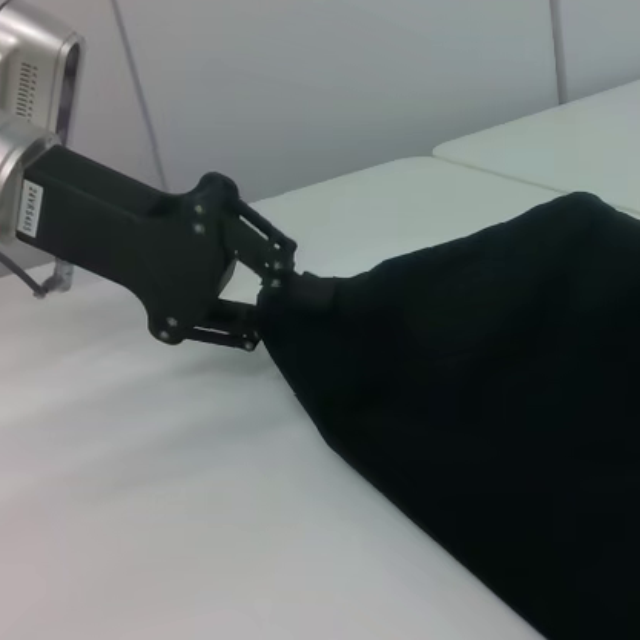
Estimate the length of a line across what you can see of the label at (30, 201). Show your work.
Physical span ≈ 2.4 cm
Endpoints: (26, 233), (33, 184)
Span in the image = √((33 − 26)² + (233 − 184)²) = 49 px
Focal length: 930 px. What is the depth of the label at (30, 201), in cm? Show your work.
Distance = focal length × physical span ÷ span in the image = 930 × 2.4 ÷ 49 = 45.6 cm
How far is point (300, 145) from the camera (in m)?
0.86
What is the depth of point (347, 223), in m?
0.70
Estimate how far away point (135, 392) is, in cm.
49.5
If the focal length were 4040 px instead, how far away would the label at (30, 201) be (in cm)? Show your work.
Distance = focal length × physical span ÷ span in the image = 4040 × 2.4 ÷ 49 = 197.9 cm
